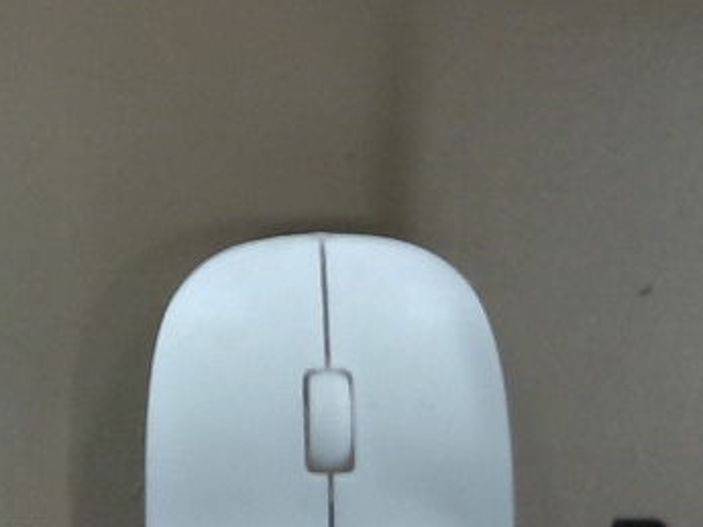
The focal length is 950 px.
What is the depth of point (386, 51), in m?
0.161
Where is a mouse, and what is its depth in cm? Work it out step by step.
Position in the image: (331, 491)
Edges: (145, 462), (510, 462)
Size in pixels = 510 - 145 = 365 px
True size ≈ 5.6 cm
Distance = focal length × true size / size in pixels = 950 × 5.6 / 365 = 14.6 cm
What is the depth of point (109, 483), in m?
0.171
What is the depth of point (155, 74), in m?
0.161
